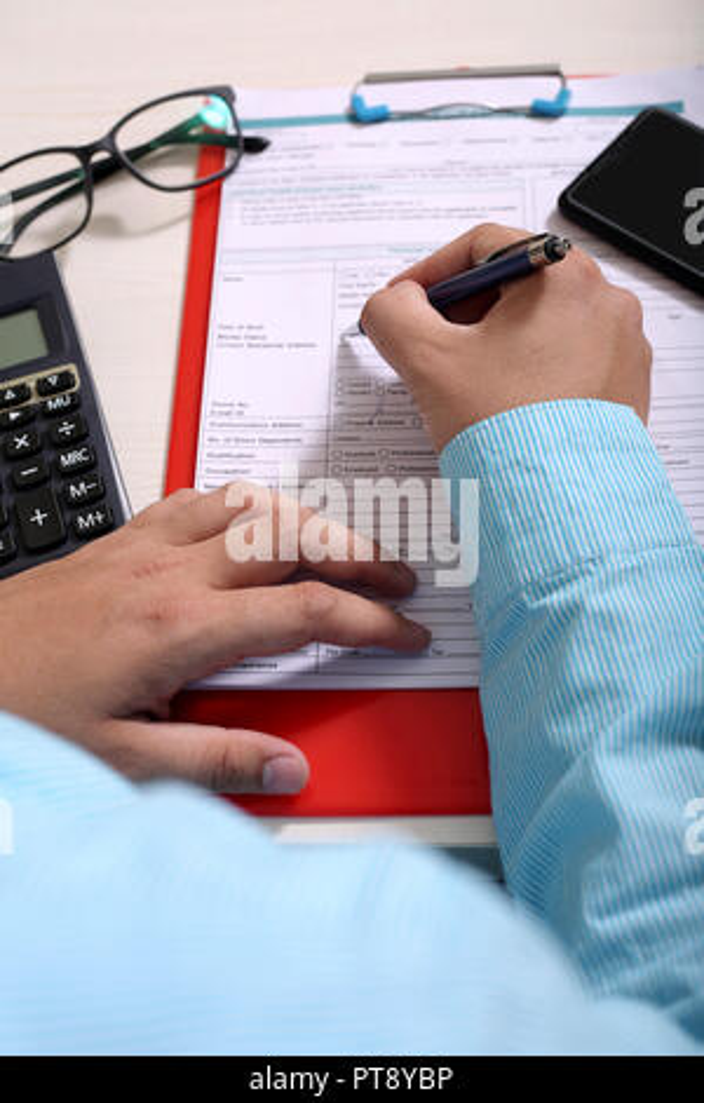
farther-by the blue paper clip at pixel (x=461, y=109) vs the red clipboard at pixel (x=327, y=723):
13.1 cm
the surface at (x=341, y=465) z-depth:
49.7 cm
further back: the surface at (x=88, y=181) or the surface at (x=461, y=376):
The surface at (x=88, y=181)
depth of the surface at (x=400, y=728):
44.4 cm
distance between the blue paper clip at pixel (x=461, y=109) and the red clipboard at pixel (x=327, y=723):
31.2 cm
